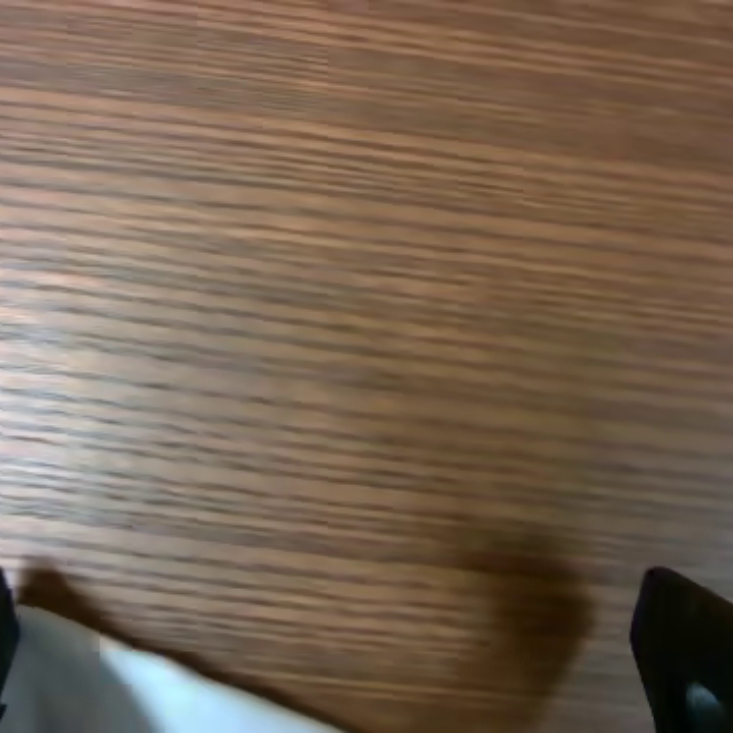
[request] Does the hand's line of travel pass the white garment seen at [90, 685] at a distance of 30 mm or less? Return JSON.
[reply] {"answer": false}
